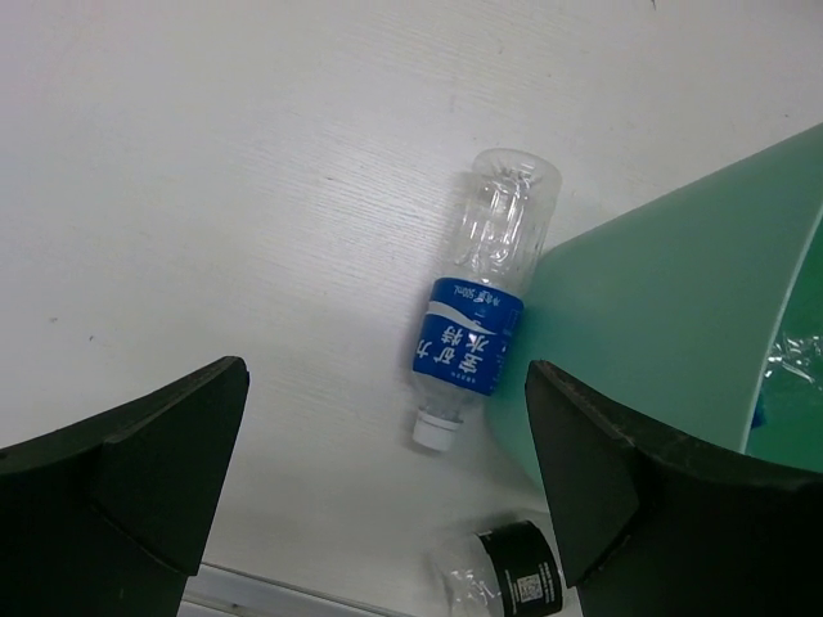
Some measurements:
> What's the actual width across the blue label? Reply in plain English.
For the blue label, the width is 2.3 inches.
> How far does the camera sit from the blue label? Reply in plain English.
The distance between the lens and the blue label is 12.9 inches.
